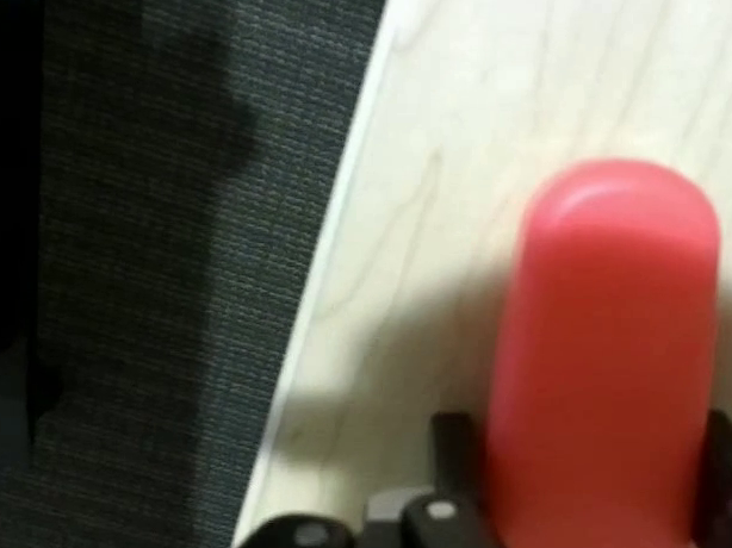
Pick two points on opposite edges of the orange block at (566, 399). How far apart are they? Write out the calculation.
Actual size ≈ 3.9 cm
Edge pixels: (490, 390), (707, 418)
Size in the image = sqrt((707 - 490)^2 + (418 - 390)^2) = 219 px
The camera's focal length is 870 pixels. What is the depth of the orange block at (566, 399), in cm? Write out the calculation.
Distance from the camera = focal length * actual size / size in the image = 870 * 3.9 / 219 = 15.5 cm
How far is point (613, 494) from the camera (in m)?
0.156
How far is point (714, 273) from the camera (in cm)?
15.1
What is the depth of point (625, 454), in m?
0.154
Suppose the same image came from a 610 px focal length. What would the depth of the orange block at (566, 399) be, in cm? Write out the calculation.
Distance from the camera = focal length * actual size / size in the image = 610 * 3.9 / 219 = 10.9 cm
